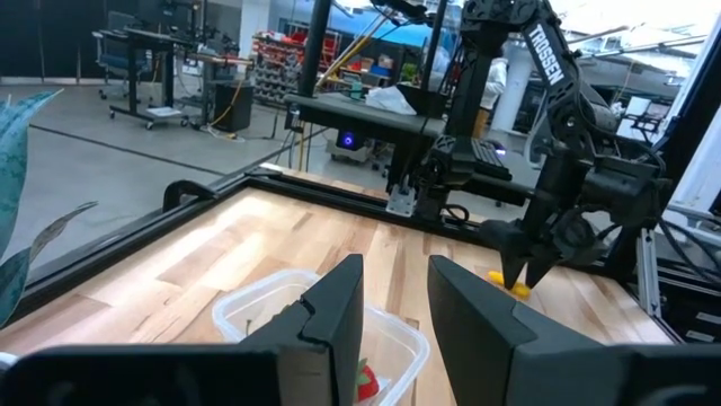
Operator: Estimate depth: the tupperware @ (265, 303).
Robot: The tupperware @ (265, 303) sits about 352 mm away.
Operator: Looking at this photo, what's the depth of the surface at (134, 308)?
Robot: Looks like 359 mm.
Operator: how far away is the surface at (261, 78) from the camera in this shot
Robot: The camera is 3830 mm from the surface at (261, 78).
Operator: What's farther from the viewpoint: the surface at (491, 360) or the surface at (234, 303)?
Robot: The more distant is the surface at (234, 303).
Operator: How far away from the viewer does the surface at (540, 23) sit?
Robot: About 496 mm.
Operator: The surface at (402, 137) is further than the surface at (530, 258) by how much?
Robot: Around 237 mm deeper.
